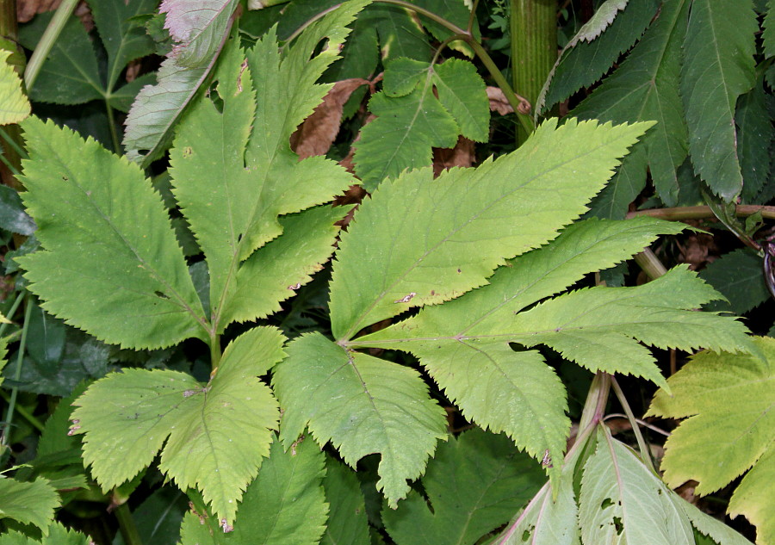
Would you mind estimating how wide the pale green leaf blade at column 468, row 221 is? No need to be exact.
8cm

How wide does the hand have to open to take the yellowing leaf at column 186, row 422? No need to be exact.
8cm

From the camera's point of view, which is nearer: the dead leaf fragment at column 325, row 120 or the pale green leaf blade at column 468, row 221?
The pale green leaf blade

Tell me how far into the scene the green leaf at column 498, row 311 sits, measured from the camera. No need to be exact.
45cm

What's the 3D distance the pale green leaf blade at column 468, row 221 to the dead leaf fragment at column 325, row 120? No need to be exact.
13cm

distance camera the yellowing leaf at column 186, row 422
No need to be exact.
43cm

